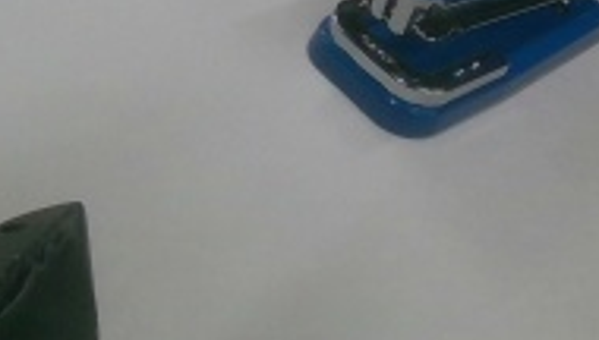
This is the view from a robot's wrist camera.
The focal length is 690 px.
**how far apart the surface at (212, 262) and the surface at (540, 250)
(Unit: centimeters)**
Best guess: 9.9 centimeters.

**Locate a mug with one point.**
I don't see any mug in this image.

